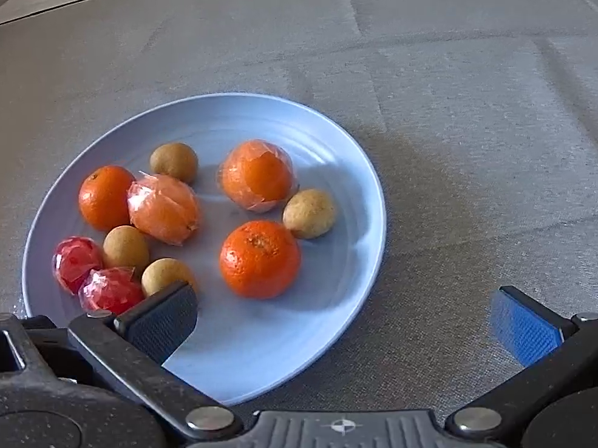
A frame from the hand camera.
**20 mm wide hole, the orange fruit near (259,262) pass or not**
no

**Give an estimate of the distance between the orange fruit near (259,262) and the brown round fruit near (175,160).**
95 mm

